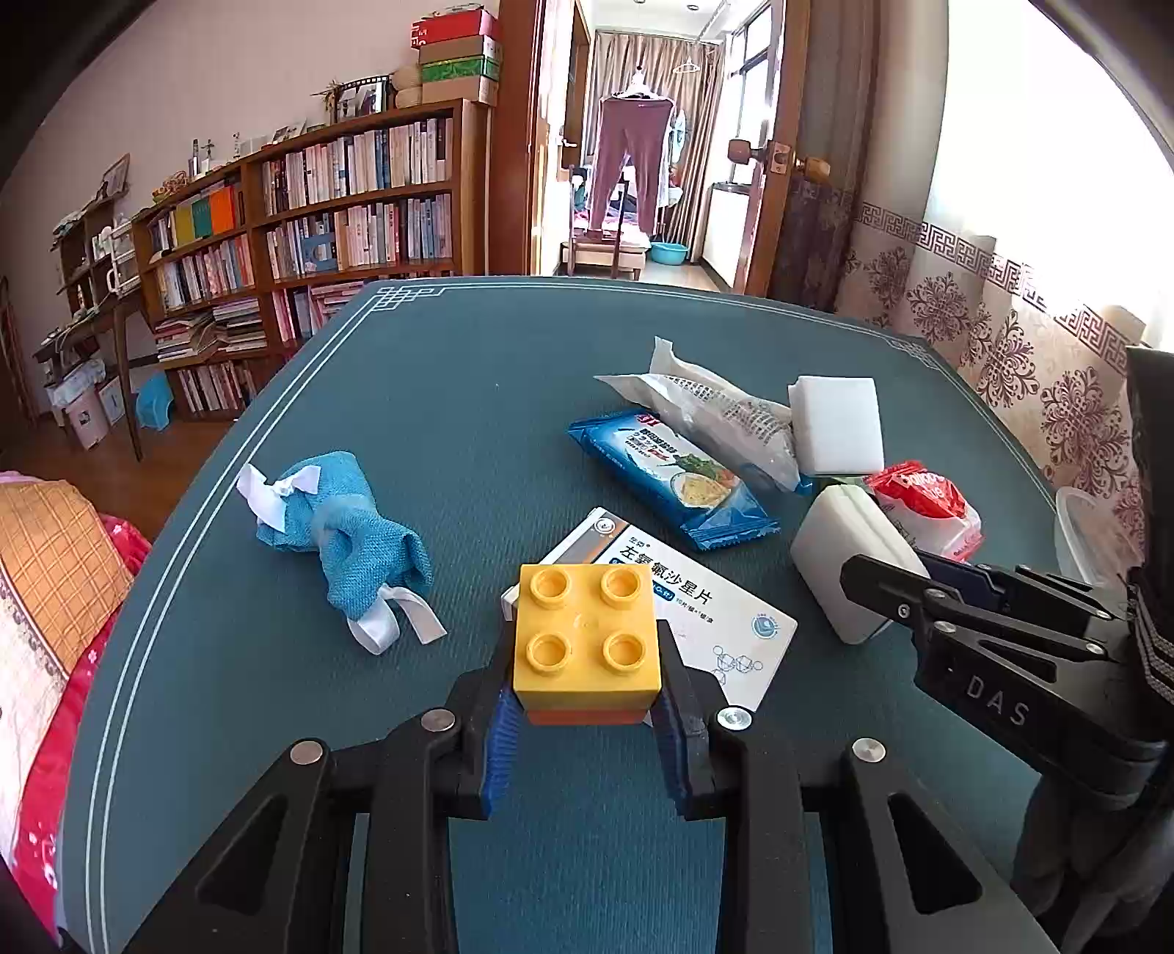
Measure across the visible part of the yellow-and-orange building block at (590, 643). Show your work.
Real size ≈ 3.0 cm
Edge pixels: (515, 645), (656, 643)
Apparent size = √((656 − 515)² + (645 − 643)²) = 141 px
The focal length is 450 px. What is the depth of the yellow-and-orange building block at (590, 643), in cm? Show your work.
Depth = focal length × real size ÷ apparent size = 450 × 3.0 ÷ 141 = 9.6 cm
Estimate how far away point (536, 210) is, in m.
1.250
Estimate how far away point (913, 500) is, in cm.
18.7
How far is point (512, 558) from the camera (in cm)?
20.1
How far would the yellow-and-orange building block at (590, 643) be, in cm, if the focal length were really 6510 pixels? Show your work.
Depth = focal length × real size ÷ apparent size = 6510 × 3.0 ÷ 141 = 138.5 cm
